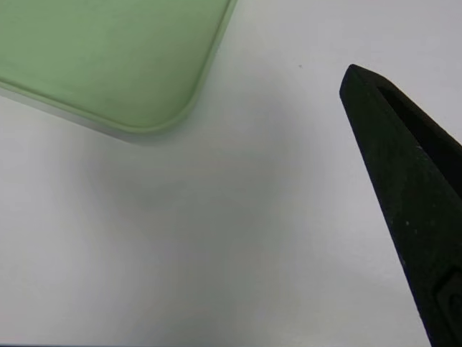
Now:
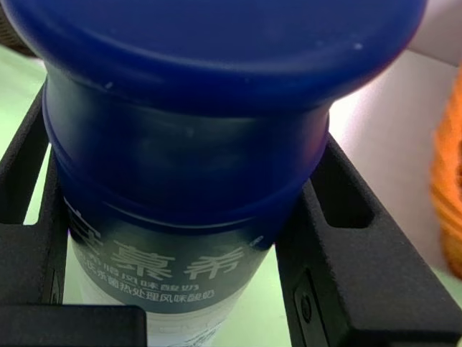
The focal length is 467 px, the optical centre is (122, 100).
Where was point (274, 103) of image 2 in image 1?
moved
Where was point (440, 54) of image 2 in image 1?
out of view
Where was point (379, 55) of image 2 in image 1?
out of view
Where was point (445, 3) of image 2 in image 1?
out of view
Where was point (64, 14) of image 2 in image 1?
out of view
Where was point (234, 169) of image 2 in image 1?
out of view
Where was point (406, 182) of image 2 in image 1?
out of view
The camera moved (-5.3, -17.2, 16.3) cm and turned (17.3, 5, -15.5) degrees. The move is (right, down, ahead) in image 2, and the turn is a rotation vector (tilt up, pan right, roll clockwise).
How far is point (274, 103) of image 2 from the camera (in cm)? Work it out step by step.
In image 1: it moved, so can't triangulate
Depth ≈ 4.9 cm
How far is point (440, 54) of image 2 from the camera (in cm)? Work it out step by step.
In image 1: out of view, so can't triangulate
Depth ≈ 32.5 cm
